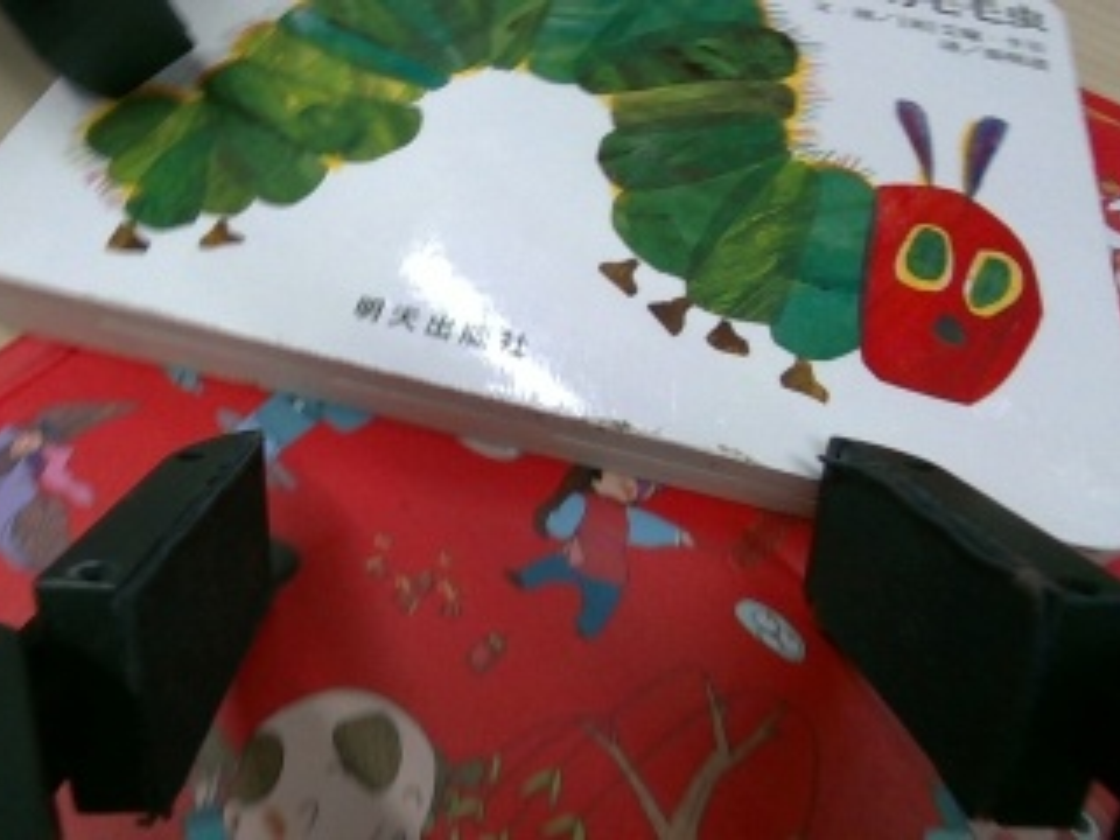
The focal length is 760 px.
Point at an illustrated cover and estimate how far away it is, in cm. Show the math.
Position in the image: (659, 236)
Endpoints: (19, 129), (1110, 283)
Size in pixels = √((1110 − 19)² + (283 − 129)²) = 1102 px
Actual size ≈ 15.8 cm
Distance = focal length × actual size / size in pixels = 760 × 15.8 / 1102 = 10.9 cm
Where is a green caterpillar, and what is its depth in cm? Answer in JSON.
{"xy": [747, 218], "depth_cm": 10.6}
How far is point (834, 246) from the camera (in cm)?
10.3
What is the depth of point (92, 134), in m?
0.115
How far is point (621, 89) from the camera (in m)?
0.124
